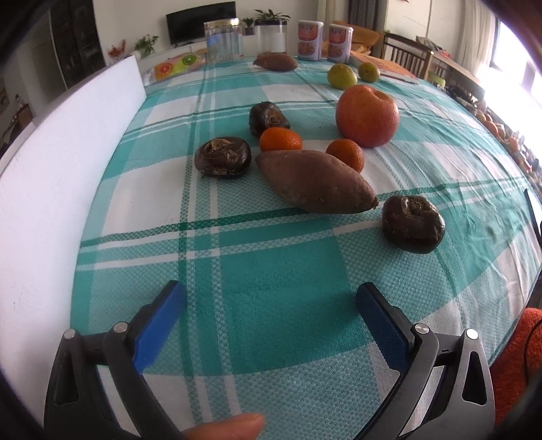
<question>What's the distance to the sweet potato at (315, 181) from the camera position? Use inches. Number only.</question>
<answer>5</answer>
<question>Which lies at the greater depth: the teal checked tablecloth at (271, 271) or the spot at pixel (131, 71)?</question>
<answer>spot at pixel (131, 71)</answer>
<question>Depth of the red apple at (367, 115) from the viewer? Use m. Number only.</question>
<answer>0.15</answer>
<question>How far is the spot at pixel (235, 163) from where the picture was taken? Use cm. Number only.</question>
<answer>15</answer>
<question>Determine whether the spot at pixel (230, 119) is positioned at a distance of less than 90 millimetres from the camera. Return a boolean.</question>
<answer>False</answer>
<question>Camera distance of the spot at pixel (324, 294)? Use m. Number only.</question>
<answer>0.11</answer>
